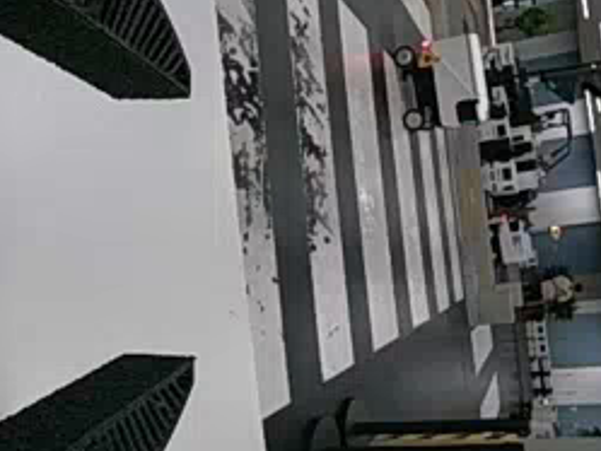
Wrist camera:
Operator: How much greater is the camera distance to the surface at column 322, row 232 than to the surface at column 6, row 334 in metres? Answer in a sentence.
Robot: The surface at column 322, row 232 is farther by 2.30 m.
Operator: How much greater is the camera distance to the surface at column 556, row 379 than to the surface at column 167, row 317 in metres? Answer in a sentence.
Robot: The surface at column 556, row 379 is farther by 12.37 m.
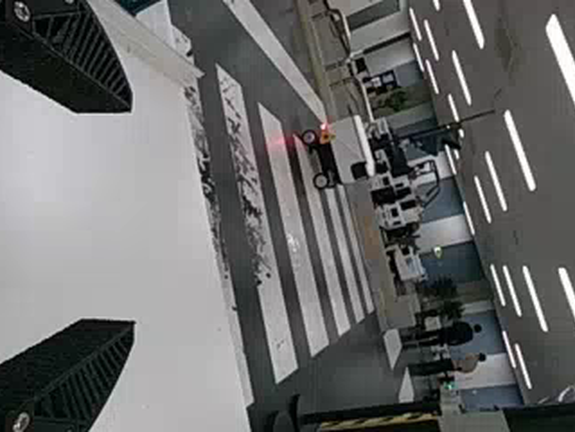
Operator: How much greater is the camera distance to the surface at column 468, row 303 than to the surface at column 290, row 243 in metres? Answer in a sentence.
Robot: The surface at column 468, row 303 is farther by 9.88 m.
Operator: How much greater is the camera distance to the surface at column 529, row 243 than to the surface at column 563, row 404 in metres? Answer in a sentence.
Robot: The surface at column 529, row 243 is farther by 5.66 m.
